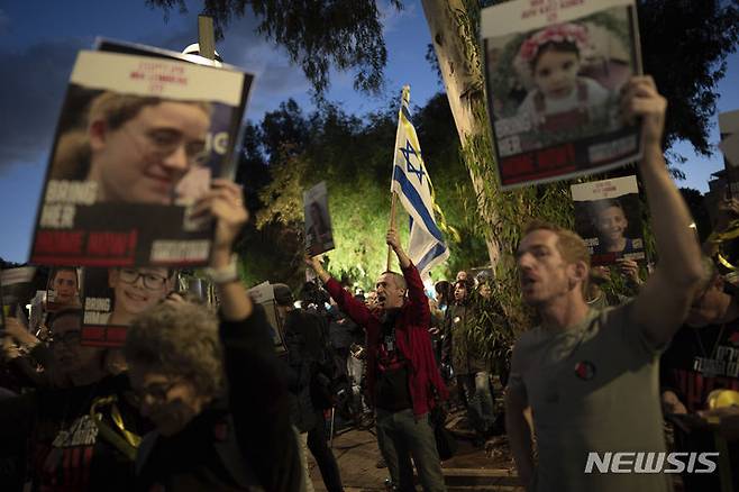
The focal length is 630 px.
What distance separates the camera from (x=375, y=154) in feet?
92.4

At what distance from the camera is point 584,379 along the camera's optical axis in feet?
8.20

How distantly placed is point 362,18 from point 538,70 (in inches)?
298

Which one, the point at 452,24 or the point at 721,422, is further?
the point at 452,24

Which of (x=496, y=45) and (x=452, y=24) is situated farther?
(x=452, y=24)

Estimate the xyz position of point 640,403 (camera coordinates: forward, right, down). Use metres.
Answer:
(2.50, 1.07, 0.62)

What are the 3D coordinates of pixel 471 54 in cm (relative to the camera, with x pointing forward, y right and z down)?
(663, 106, -200)

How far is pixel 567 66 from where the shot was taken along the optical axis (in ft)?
7.49

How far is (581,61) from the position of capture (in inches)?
88.9

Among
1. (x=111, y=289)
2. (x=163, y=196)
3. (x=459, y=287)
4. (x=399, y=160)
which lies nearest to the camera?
(x=163, y=196)

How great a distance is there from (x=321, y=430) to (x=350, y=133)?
2410 centimetres

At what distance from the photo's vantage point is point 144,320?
2320 mm

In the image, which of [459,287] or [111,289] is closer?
[111,289]

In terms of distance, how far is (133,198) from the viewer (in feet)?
6.95

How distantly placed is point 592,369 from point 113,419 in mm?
2064

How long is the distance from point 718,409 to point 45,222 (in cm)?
270

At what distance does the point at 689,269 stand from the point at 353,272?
26.2 meters

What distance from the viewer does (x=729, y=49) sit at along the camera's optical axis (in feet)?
68.9

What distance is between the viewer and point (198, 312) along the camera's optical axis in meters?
2.37

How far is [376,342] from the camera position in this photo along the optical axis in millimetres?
5715

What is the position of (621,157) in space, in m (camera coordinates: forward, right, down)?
(2.12, 0.84, -0.29)

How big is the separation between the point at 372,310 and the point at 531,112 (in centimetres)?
391

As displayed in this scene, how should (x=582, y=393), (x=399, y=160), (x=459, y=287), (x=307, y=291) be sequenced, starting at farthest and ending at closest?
(x=307, y=291)
(x=459, y=287)
(x=399, y=160)
(x=582, y=393)
